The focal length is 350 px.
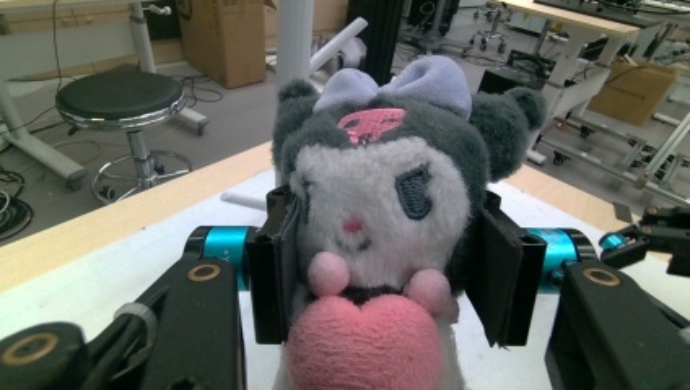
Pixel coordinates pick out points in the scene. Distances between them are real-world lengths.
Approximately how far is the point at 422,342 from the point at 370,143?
1.73 inches

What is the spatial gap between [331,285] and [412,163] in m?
0.032

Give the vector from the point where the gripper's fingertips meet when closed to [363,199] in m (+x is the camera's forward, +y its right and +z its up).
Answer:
(-0.035, -0.005, 0.007)

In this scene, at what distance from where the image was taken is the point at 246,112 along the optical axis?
189.5 cm

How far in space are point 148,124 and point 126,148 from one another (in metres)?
0.707

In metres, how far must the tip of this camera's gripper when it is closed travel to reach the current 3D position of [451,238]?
0.035

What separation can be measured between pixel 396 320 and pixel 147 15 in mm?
2561

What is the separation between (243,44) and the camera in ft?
6.704

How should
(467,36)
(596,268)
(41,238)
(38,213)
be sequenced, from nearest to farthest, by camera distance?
(596,268)
(41,238)
(38,213)
(467,36)

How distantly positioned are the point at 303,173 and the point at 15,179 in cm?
168.2

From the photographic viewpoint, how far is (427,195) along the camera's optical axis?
8.0 centimetres

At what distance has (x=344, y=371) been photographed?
0.064 m

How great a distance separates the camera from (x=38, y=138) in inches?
53.68

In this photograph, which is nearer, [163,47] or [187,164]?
[187,164]

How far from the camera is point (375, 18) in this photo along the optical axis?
146.4 cm

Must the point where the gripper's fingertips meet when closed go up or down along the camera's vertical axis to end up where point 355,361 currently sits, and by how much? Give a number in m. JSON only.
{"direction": "down", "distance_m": 0.023}

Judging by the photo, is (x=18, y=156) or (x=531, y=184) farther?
(x=18, y=156)

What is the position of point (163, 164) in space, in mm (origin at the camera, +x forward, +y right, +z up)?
(1355, -700, 117)

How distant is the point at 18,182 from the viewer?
4.158 ft

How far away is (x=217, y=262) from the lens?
0.071 m

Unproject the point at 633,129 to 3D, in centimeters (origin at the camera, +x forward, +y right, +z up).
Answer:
(240.8, 198.4, 45.5)

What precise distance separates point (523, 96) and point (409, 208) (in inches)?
2.11

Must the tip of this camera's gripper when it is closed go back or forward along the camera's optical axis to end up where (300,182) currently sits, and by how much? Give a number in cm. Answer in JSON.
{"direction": "back", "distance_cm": 2.8}

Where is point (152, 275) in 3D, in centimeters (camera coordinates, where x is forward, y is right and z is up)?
(30.7, -16.9, -7.0)

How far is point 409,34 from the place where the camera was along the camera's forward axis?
340.9cm

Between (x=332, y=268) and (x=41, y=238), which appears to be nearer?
(x=332, y=268)

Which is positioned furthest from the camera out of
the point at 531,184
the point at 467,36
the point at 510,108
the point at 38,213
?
the point at 467,36
